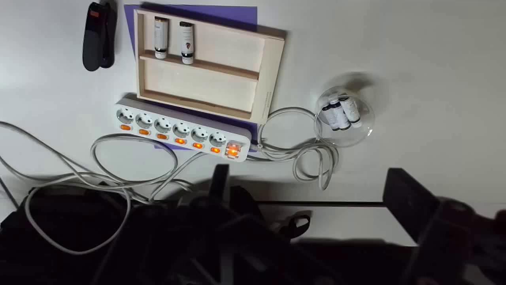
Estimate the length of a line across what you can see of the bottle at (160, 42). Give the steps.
Real size: about 8.0 cm
Edges: (160, 58), (161, 18)
Apparent size = sqrt((161 - 160)^2 + (58 - 18)^2) = 40 px
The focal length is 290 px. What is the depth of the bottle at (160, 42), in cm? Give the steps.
Depth = focal length * real size / apparent size = 290 * 8.0 / 40 = 58.0 cm
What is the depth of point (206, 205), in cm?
11.4
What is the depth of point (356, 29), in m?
0.568
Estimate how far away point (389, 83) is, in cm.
62.1
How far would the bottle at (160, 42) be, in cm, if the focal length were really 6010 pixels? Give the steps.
Depth = focal length * real size / apparent size = 6010 * 8.0 / 40 = 1202.0 cm
